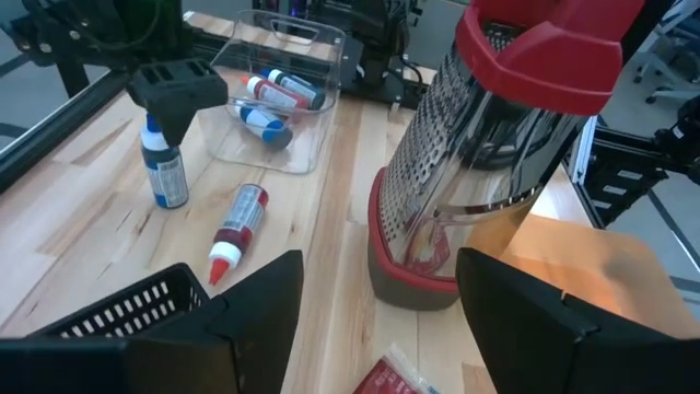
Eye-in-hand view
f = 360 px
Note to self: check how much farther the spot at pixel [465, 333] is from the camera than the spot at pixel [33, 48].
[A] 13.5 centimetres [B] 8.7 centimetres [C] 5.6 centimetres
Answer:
[A] 13.5 centimetres
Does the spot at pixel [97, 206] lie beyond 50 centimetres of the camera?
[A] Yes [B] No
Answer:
[B] No
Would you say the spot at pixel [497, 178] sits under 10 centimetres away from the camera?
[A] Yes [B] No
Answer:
[B] No
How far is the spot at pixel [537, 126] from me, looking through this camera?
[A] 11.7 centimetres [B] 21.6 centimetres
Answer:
[B] 21.6 centimetres
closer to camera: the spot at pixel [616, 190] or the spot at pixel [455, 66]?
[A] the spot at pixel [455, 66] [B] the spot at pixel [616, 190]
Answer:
[A] the spot at pixel [455, 66]
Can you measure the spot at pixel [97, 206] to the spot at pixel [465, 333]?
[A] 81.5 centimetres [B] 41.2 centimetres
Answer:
[B] 41.2 centimetres
